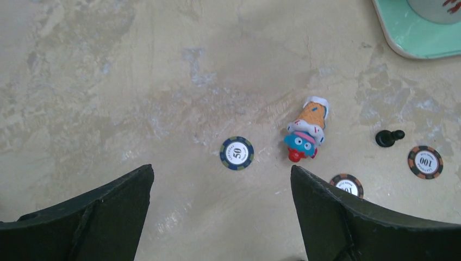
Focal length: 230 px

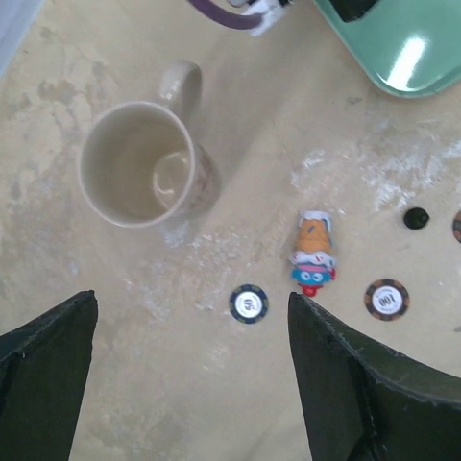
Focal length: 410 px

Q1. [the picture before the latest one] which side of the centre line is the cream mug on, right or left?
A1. Right

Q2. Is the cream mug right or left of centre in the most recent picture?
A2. Left

